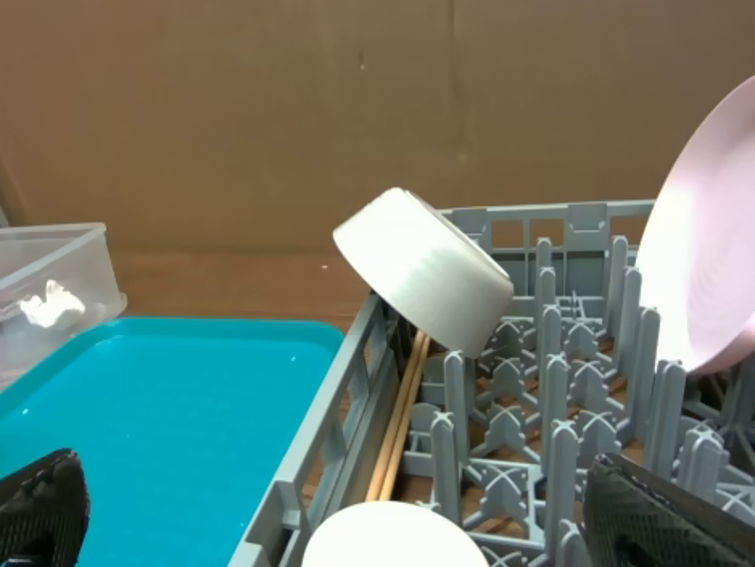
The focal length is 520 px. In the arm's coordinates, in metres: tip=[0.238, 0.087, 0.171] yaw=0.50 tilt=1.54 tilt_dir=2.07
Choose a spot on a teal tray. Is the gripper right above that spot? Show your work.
Teal tray: at (171, 395)
Going straight down, the gripper lands: below the image
Offset right in the image ~ -0.172 m
Offset up in the image ~ 0.294 m
Image right, in the arm's axes = (cos(yaw), sin(yaw)) = (cos(0.50), sin(0.50)) = (0.878, 0.479)
Image up, in the arm's axes = (-sin(yaw), cos(yaw)) = (-0.479, 0.878)
Move = offset right * image right + offset up * image up = -0.172 * (0.878, 0.479) + 0.294 * (-0.479, 0.878) = (-0.292, 0.176) m
New position = tip + move = (0.238, 0.087) + (-0.292, 0.176) = (-0.054, 0.263) m
Distance to move = sqrt((-0.292)**2 + 0.176**2) = 0.341 m
Lined up (within 0.02 m)? 0.341 >= 0.02, so no
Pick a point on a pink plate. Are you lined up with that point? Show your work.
Pink plate: at (744, 224)
Going straight down, the gripper lands: below the image
Offset right in the image ~ 0.235 m
Offset up in the image ~ 0.224 m
Image right, in the arm's axes = (cos(yaw), sin(yaw)) = (cos(0.50), sin(0.50)) = (0.878, 0.479)
Image up, in the arm's axes = (-sin(yaw), cos(yaw)) = (-0.479, 0.878)
Move = offset right * image right + offset up * image up = 0.235 * (0.878, 0.479) + 0.224 * (-0.479, 0.878) = (0.099, 0.309) m
New position = tip + move = (0.238, 0.087) + (0.099, 0.309) = (0.337, 0.396) m
Distance to move = sqrt(0.099**2 + 0.309**2) = 0.324 m
Lined up (within 0.02 m)? 0.324 >= 0.02, so no
